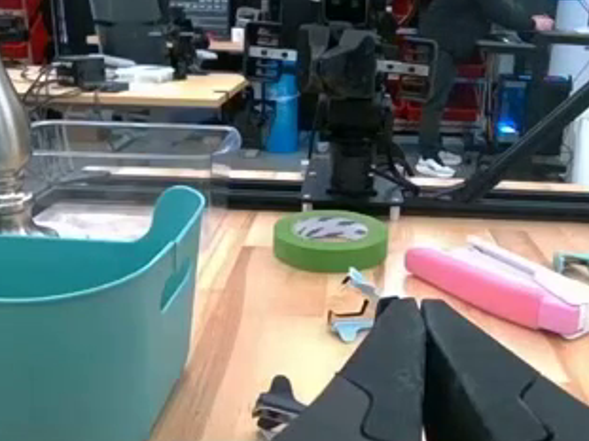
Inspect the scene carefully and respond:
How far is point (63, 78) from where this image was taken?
7.451ft

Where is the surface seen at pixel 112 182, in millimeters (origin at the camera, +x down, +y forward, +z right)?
(-41, 697, -196)

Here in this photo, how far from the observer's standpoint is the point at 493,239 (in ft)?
2.241

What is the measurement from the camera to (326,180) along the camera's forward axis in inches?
31.53

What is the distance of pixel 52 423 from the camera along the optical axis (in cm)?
30.2

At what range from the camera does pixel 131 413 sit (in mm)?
333

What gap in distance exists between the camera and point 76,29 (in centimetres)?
526.5

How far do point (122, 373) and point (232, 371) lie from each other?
0.133 metres

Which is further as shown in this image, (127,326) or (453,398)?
(127,326)

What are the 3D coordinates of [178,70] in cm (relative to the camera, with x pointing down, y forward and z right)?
(-62.1, 261.9, -47.1)

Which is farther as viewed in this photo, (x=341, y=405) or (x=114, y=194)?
(x=114, y=194)

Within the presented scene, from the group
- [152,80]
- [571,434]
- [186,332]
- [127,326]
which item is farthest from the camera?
[152,80]

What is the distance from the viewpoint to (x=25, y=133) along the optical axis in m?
0.530

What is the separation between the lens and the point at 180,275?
0.378 meters

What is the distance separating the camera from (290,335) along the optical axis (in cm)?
48.3

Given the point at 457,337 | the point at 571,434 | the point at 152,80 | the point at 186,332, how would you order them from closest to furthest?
the point at 571,434
the point at 457,337
the point at 186,332
the point at 152,80

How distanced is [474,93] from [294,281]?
3.727 meters

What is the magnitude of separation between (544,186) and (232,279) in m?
0.474

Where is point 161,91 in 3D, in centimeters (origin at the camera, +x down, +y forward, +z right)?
(-43.6, 214.1, -44.1)

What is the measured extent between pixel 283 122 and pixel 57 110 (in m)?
1.914

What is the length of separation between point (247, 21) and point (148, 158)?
4.027 meters

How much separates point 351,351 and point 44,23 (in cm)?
536.9

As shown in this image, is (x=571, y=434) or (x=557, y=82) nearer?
(x=571, y=434)
